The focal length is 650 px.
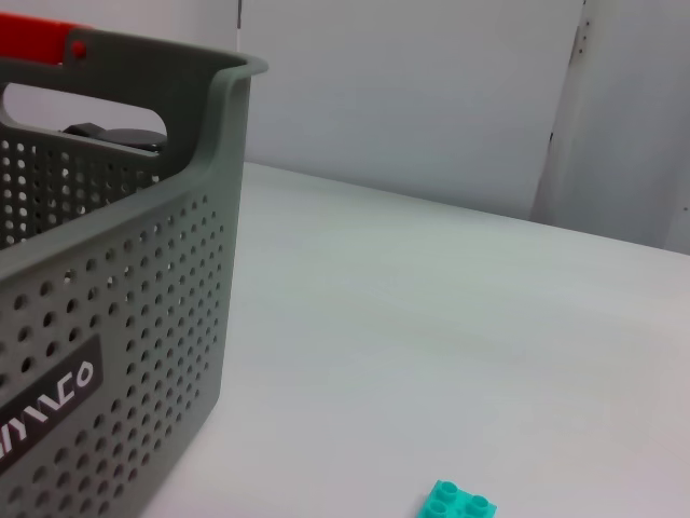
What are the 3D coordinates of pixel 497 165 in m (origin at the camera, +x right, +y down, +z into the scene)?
(0.197, -0.121, 0.812)

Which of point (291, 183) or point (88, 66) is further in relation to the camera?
point (291, 183)

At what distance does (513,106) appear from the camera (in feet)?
2.569

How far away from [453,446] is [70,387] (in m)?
0.230

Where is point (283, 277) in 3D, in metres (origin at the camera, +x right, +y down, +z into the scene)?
(-0.046, 0.012, 0.553)

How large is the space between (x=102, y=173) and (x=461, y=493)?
268 mm

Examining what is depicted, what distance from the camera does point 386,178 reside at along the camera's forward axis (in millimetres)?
849

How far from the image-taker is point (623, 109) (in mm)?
765

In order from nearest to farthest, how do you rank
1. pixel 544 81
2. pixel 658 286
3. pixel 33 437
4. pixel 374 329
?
pixel 33 437 → pixel 374 329 → pixel 658 286 → pixel 544 81

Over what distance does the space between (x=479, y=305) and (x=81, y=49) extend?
1.155 ft

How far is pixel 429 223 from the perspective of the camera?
2.382ft

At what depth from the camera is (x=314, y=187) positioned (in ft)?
2.636

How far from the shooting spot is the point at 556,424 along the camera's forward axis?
0.407 metres

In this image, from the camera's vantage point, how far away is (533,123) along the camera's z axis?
785 millimetres

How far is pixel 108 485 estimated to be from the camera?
25.4cm

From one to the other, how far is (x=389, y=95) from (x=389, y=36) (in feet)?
0.224

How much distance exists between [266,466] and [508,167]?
0.576 metres

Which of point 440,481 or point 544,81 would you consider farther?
point 544,81

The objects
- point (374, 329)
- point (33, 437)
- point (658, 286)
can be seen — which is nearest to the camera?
point (33, 437)

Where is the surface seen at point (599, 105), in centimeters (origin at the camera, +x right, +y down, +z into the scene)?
(30.4, -18.3, 76.7)

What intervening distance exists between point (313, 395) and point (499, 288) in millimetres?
250

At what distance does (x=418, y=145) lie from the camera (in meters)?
0.824

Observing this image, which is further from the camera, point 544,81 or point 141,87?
point 544,81
